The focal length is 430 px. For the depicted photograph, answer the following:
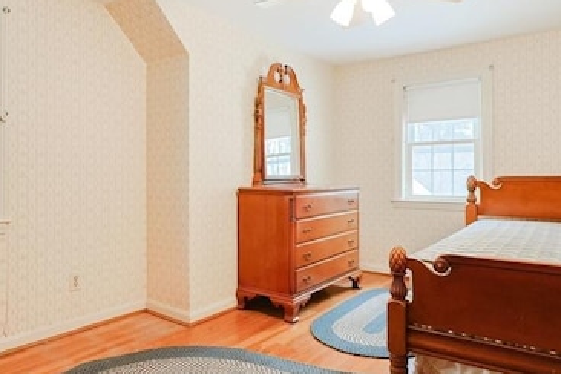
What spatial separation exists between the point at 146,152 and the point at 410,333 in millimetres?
2426

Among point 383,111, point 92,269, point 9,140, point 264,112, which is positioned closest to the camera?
point 9,140

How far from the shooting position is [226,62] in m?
3.56

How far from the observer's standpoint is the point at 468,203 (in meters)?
4.16

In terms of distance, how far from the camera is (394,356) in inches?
88.9

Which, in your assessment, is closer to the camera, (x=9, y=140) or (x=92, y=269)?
(x=9, y=140)

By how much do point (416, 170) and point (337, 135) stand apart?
1.00m

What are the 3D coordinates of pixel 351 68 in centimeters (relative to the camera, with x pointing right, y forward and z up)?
(82, 498, 139)

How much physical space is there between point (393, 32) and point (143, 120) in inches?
92.0

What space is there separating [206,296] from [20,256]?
136 cm

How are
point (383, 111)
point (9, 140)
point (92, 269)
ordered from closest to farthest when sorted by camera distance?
point (9, 140) < point (92, 269) < point (383, 111)

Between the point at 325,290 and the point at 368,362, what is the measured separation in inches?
60.4

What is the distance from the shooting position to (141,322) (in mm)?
3223

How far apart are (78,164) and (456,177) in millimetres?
3534

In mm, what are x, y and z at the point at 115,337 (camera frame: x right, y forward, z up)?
(-1145, 2919, -1040)

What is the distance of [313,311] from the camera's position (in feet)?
11.6

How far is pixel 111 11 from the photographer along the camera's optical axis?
3161 millimetres

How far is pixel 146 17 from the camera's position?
3.07 metres

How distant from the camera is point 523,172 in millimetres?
4056

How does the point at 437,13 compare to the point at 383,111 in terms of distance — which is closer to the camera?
the point at 437,13

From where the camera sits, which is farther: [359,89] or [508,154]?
[359,89]

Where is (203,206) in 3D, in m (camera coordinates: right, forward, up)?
(-0.62, 3.36, -0.15)

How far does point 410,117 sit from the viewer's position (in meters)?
4.65
